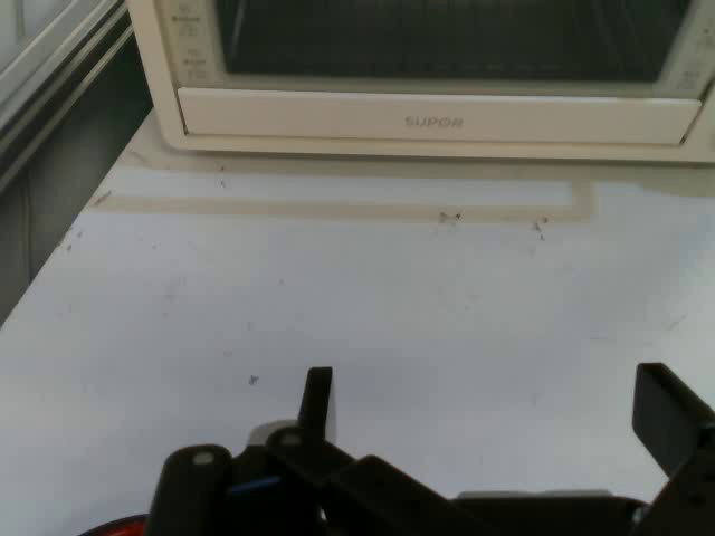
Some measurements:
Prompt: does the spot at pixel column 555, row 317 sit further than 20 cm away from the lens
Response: yes

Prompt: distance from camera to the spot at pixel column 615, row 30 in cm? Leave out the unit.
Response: 50.4

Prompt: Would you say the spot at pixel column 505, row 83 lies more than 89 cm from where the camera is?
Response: no

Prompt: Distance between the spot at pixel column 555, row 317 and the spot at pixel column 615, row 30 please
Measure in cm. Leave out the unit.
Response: 21.8

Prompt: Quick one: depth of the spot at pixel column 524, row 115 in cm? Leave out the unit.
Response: 52.4

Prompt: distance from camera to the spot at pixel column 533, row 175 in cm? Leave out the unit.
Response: 56.8

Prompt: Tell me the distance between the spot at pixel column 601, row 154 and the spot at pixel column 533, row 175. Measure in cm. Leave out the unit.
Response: 5.5

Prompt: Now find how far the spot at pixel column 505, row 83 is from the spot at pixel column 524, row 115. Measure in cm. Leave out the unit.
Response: 2.9

